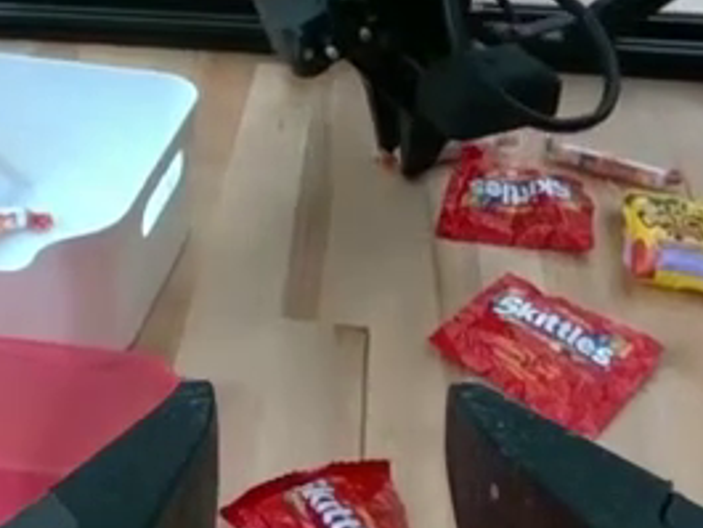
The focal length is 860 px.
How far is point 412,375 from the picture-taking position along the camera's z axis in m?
0.394

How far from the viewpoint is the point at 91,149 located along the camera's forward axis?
1.503 ft

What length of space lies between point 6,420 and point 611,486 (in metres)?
0.291

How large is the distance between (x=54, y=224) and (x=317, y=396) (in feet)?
0.596

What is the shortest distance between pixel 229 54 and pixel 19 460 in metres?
0.379

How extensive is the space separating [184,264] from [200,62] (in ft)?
0.744

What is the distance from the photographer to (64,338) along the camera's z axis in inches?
14.32

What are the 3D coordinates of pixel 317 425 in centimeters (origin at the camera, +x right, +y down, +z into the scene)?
(-1.6, 6.9, 36.7)

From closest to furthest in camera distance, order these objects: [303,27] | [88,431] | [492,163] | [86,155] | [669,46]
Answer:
[88,431] < [303,27] < [86,155] < [492,163] < [669,46]

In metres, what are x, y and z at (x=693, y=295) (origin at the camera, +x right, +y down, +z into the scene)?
(0.170, 0.016, 0.453)

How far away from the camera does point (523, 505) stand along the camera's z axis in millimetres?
84

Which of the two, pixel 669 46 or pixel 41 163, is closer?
pixel 41 163

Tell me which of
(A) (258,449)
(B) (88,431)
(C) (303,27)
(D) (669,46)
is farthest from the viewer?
(D) (669,46)

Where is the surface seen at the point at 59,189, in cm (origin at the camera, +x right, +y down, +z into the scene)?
(-16.4, -4.2, 46.9)

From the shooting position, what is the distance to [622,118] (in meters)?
0.588

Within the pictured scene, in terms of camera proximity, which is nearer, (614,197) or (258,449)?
(258,449)

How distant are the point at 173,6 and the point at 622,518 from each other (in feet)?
2.117

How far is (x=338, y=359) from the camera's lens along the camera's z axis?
39.8 cm

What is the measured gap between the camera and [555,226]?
1.550ft

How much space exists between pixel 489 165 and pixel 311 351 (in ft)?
0.577

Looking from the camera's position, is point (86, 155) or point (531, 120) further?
point (86, 155)

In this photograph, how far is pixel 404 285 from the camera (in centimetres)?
44.2

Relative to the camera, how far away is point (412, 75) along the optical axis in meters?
0.444
